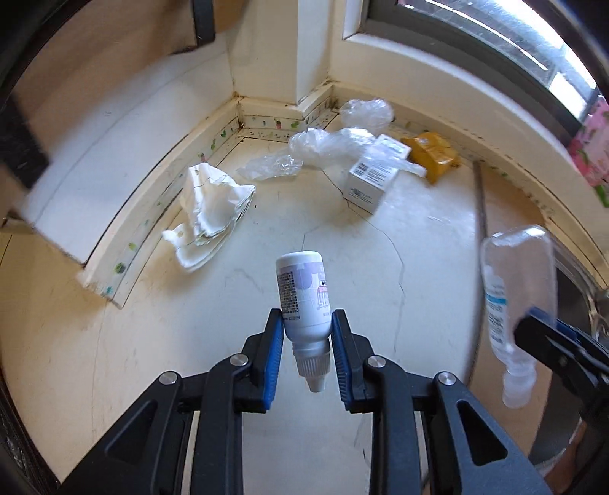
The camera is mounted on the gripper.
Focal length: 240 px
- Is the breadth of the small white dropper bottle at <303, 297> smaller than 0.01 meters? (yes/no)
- no
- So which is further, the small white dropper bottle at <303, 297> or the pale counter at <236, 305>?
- the pale counter
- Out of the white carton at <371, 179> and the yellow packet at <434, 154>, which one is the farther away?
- the yellow packet
